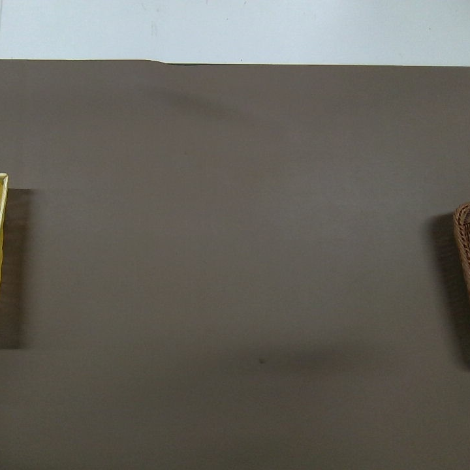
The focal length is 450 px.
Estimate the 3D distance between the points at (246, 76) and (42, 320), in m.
0.638
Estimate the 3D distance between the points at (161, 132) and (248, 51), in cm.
25.5
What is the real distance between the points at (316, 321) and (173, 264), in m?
0.298
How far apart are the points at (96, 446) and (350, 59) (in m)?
0.920
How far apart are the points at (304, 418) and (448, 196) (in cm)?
52.2
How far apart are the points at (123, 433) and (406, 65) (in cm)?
92.8
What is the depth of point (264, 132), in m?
0.915
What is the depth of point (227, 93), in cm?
91.6
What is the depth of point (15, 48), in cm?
93.1
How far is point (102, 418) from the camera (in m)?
0.829
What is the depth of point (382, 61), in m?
0.938
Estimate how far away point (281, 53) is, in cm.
93.9
